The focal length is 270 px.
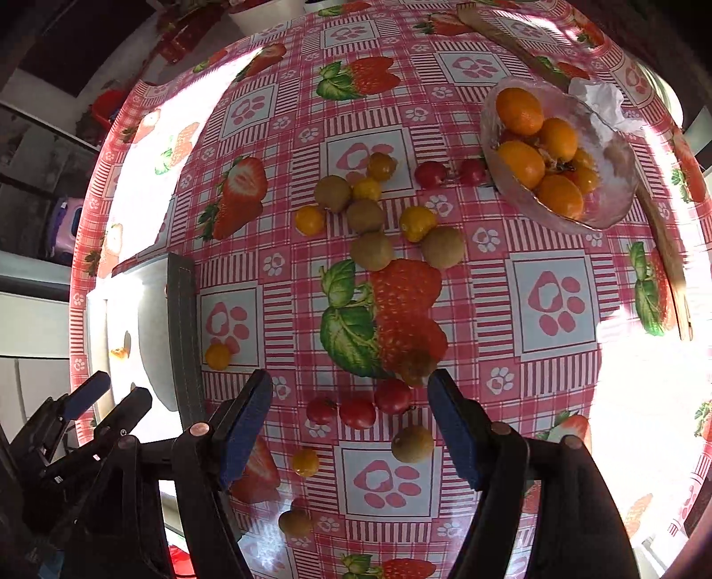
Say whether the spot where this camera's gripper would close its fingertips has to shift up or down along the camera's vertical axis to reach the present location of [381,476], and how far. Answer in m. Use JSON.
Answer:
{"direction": "down", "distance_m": 0.086}

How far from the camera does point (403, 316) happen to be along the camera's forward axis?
17.5 cm

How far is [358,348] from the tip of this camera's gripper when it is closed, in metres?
0.052

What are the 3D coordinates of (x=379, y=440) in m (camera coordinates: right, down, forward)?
(0.021, 0.093, 0.170)

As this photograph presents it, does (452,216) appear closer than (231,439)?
No

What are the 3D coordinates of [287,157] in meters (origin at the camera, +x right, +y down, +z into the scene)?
(-0.055, -0.129, 0.214)

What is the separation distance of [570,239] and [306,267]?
199 millimetres

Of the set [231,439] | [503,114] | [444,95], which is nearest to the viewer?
[231,439]

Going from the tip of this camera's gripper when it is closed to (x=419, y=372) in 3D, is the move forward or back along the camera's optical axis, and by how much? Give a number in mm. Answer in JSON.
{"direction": "forward", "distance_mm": 24}

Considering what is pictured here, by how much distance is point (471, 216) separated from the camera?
0.169 m

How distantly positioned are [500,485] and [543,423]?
139mm

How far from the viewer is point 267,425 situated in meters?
0.192

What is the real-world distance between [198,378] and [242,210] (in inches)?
6.02

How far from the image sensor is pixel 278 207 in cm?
20.9

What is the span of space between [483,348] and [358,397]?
0.089 m

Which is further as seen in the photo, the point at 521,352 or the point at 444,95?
the point at 444,95

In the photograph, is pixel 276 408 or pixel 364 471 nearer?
pixel 364 471

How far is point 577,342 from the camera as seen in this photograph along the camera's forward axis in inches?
5.49

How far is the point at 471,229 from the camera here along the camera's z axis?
16.8 centimetres

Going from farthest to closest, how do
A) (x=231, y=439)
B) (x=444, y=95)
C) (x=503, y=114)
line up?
(x=444, y=95) → (x=503, y=114) → (x=231, y=439)

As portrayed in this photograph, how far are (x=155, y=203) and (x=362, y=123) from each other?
0.869 ft

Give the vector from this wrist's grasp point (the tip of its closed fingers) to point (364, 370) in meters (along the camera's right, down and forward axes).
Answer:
(0.009, 0.007, 0.049)

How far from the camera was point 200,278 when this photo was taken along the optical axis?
22.6 centimetres

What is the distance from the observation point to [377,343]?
0.583ft

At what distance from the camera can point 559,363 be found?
0.142 m

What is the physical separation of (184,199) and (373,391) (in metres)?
0.271

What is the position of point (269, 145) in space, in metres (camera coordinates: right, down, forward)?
(-0.077, -0.151, 0.222)
